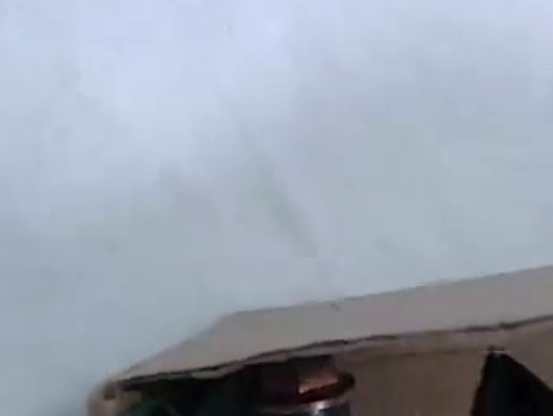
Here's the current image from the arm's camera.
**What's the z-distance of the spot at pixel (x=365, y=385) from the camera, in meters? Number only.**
0.161

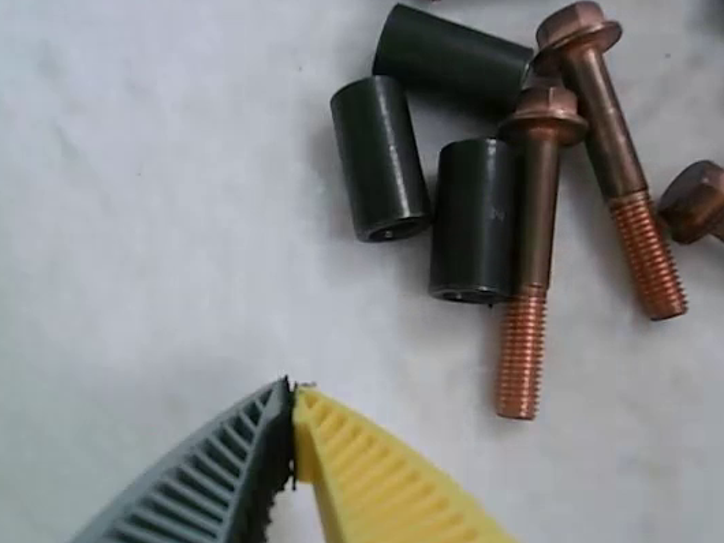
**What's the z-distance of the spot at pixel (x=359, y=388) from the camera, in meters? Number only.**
0.152

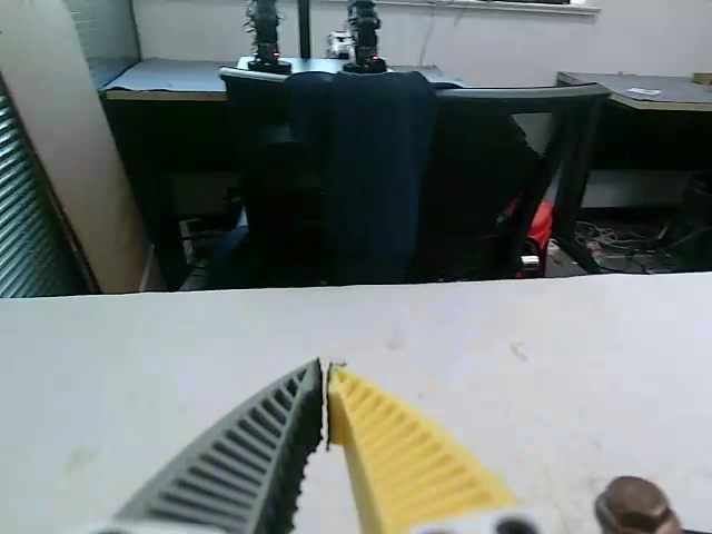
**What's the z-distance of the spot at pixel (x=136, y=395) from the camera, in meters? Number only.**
0.402

